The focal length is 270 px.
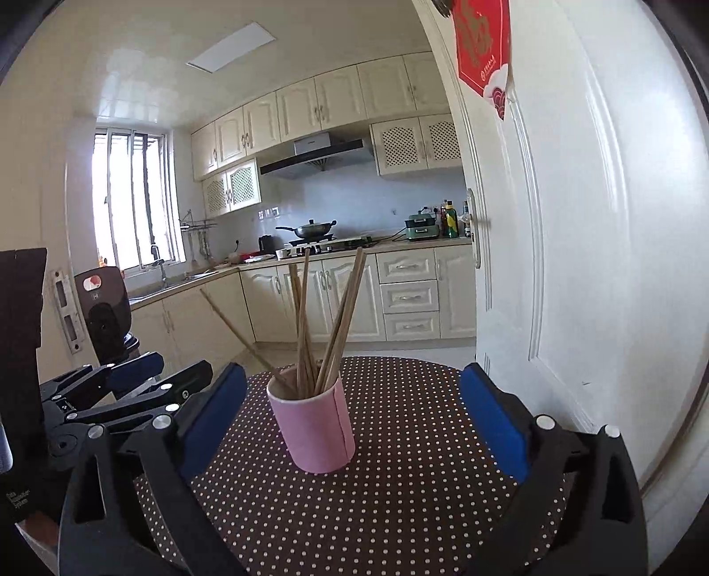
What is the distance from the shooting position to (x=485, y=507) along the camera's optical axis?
166 mm

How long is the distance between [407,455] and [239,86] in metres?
2.44

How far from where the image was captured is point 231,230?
2.64 metres

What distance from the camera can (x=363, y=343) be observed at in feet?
6.64

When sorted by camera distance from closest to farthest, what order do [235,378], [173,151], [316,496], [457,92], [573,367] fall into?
[235,378], [316,496], [573,367], [457,92], [173,151]

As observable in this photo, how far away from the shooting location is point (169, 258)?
2.06 meters

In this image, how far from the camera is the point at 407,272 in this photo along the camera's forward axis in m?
1.78

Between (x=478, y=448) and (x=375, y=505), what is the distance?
0.13 m

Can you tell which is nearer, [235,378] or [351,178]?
[235,378]

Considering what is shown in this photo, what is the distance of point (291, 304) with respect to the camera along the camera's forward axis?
6.863 ft

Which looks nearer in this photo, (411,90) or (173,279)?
(411,90)

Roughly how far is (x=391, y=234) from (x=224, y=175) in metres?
1.65

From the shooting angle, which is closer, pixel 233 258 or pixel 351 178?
pixel 351 178

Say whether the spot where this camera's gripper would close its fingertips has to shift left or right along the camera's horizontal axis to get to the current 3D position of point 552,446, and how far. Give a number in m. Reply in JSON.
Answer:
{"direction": "right", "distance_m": 0.054}

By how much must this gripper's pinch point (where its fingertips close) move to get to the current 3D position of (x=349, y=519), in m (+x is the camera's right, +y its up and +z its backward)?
(-0.006, -0.174, -0.057)

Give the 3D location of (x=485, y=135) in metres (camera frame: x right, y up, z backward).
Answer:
(0.307, 0.362, -0.512)

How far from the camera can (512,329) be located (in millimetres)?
545

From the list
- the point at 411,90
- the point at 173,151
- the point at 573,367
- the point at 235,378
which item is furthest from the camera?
the point at 173,151

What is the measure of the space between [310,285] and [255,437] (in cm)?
171.2

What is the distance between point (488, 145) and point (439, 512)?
2.226 feet

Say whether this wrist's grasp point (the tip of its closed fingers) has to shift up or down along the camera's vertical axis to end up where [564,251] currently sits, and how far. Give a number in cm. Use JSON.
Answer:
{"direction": "up", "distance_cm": 9.3}

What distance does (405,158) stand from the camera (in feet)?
5.91

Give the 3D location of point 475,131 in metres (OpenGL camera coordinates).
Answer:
(0.315, 0.412, -0.576)

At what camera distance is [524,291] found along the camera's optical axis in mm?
461

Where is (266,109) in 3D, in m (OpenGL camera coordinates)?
(-0.741, 1.520, -1.848)

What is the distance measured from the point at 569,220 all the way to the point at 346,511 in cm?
43.5

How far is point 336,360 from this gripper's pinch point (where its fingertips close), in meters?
0.15
